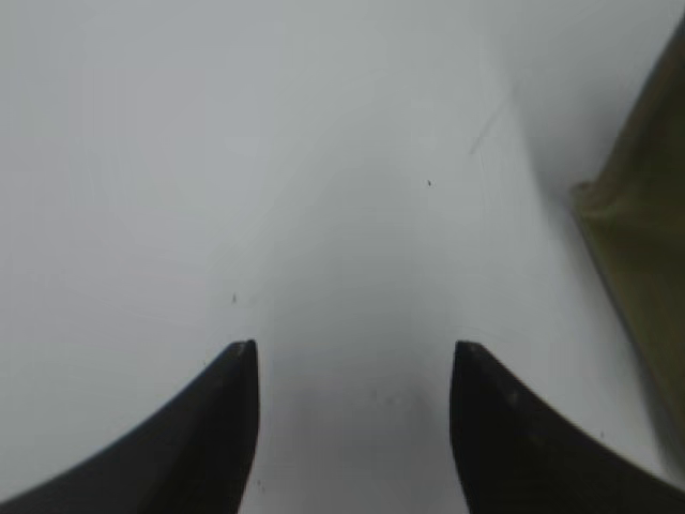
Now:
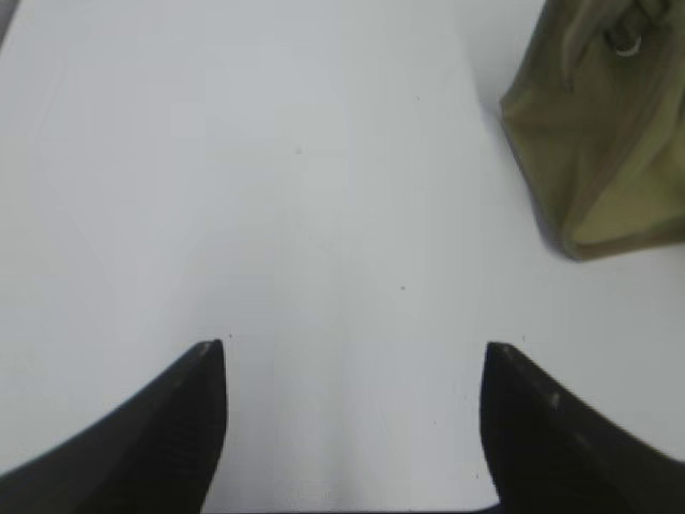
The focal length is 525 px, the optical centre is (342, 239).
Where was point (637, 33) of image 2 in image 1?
out of view
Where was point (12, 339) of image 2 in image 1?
out of view
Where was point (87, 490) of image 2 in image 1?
on the gripper
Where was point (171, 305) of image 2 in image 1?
out of view
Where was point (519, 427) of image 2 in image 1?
on the gripper
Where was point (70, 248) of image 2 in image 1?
out of view
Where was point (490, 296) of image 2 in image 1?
out of view
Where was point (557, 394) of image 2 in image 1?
on the gripper
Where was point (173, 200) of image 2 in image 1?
[15, 400]
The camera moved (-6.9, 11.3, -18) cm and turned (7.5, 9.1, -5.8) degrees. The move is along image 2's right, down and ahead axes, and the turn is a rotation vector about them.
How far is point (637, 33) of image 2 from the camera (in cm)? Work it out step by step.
Match in image 1: out of view, so can't triangulate
Estimated depth ≈ 28.0 cm
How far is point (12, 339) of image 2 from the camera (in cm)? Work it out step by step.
Match in image 1: out of view, so can't triangulate
Estimated depth ≈ 32.8 cm
